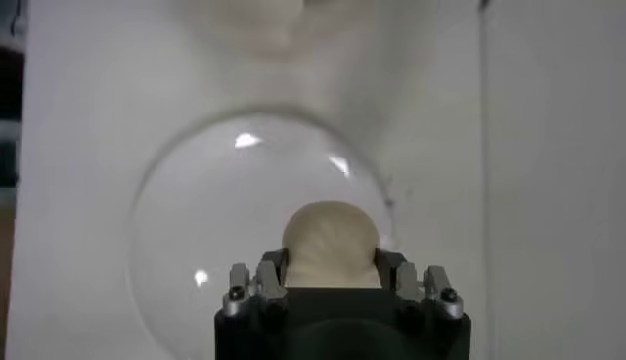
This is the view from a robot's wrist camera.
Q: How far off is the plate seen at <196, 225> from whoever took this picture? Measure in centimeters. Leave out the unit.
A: 38.4
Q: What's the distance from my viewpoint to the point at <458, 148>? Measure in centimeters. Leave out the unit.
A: 45.4
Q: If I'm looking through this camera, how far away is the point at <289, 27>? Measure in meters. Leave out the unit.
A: 0.416
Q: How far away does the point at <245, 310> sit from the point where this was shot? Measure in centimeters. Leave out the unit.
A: 14.1
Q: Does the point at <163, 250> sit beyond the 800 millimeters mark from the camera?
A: no
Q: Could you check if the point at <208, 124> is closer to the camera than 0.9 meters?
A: yes
